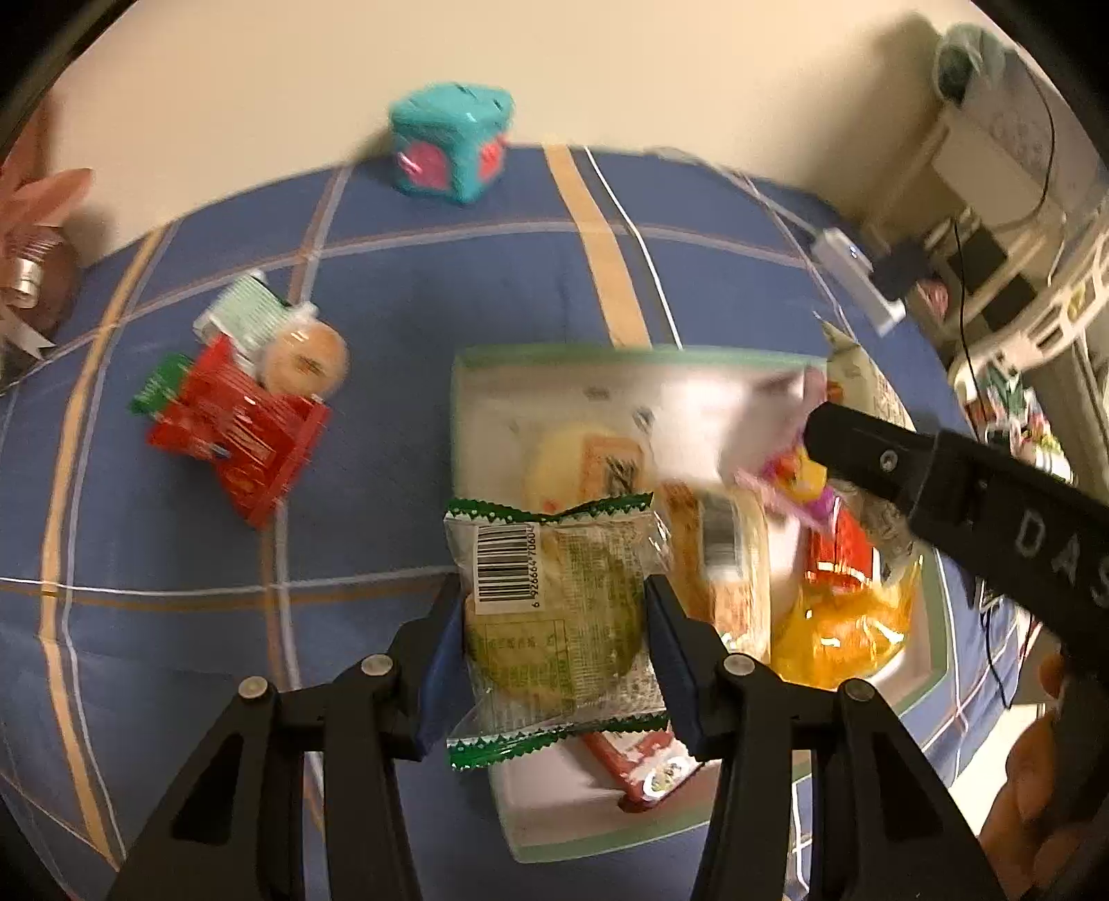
**Question:** Could you tell me whether the barcode near (x=506, y=567) would fit into a gap 4 centimeters wide?
[A] No
[B] Yes
**Answer:** [B]

**Question:** Distance of the barcode near (x=506, y=567) from the lens?
[A] 11 centimeters
[B] 21 centimeters
**Answer:** [A]

